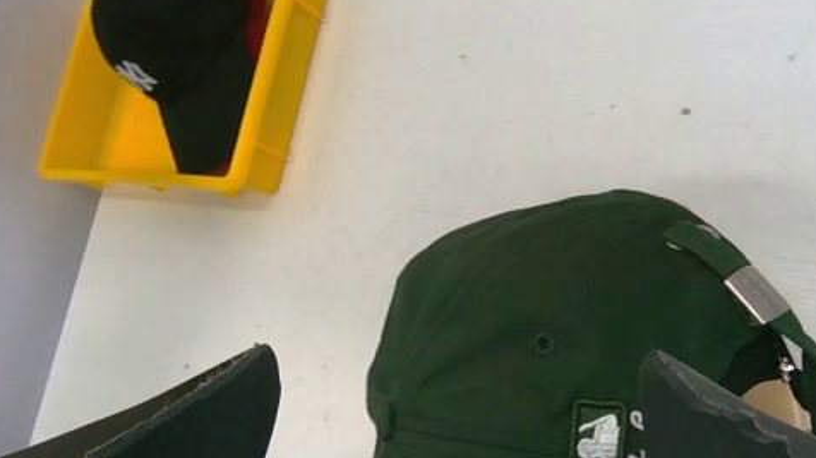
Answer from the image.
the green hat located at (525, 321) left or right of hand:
right
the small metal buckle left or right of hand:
right
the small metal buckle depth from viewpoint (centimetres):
23.6
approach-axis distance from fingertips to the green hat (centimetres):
5.5
